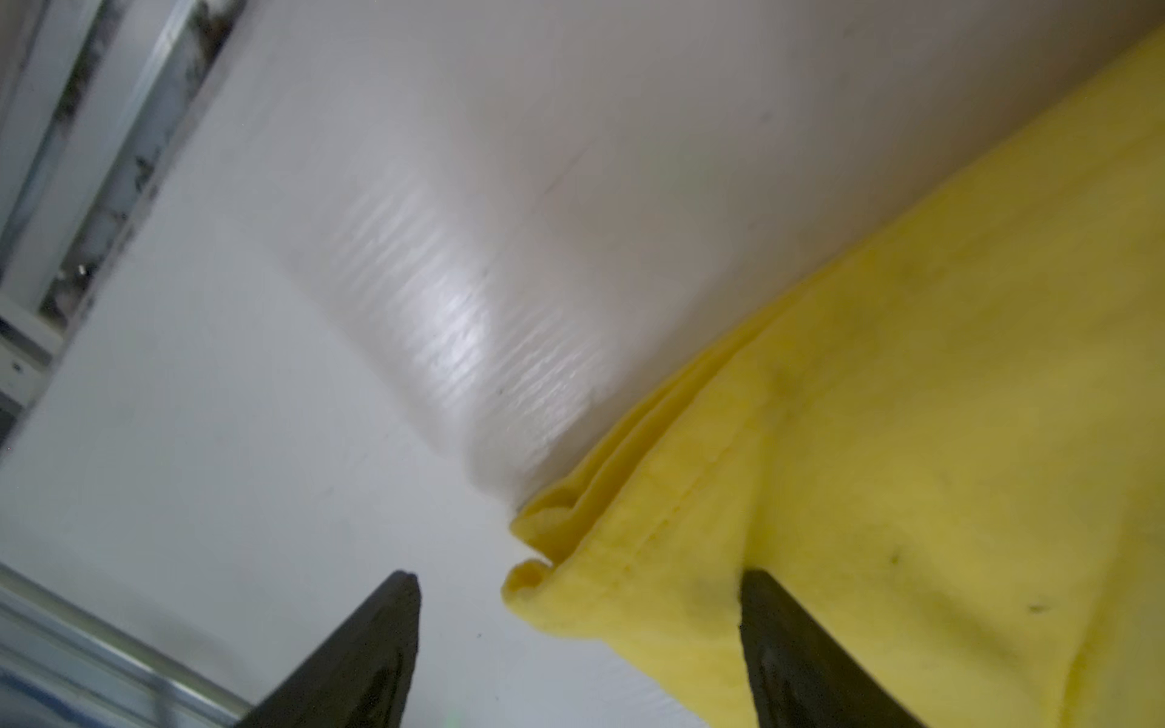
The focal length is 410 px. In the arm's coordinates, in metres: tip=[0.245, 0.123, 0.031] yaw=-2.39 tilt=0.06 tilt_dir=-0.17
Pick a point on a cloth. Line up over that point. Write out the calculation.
Cloth: at (908, 446)
Going straight down, the gripper lands at: (578, 571)
Error right in the picture ≈ 0.074 m
Error up in the picture ≈ 0.032 m
Picture right, in the arm's axes = (cos(yaw), sin(yaw)) = (cos(-2.39), sin(-2.39)) = (-0.731, -0.683)
Picture up, in the arm's axes = (-sin(yaw), cos(yaw)) = (0.683, -0.731)
Move = error right × picture right + error up × picture up = 0.074 × (-0.731, -0.683) + 0.032 × (0.683, -0.731) = (-0.032, -0.074) m
Target = tip + move = (0.245, 0.123) + (-0.032, -0.074) = (0.213, 0.049) m
Distance to move = √((-0.032)² + (-0.074)²) = 0.081 m
Lined up before moving (within 0.02 m)? 0.081 ≥ 0.02, so no
